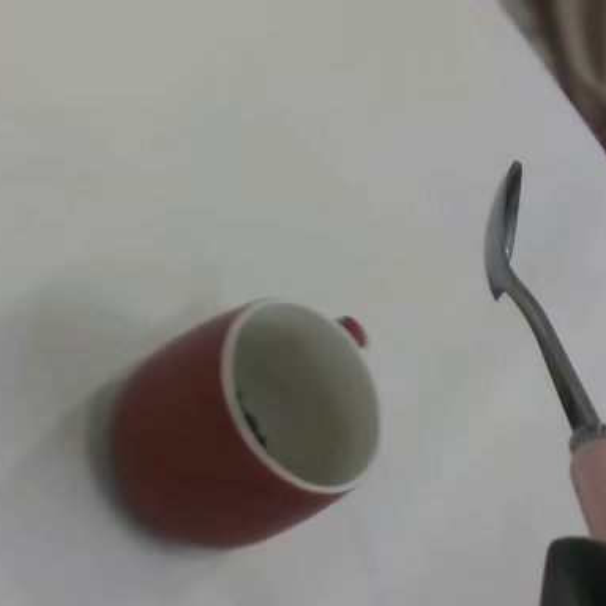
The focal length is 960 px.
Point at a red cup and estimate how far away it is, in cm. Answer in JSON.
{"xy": [254, 466], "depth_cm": 34.1}
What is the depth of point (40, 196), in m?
0.43
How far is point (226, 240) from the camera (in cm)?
49.8
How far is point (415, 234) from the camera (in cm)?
60.7
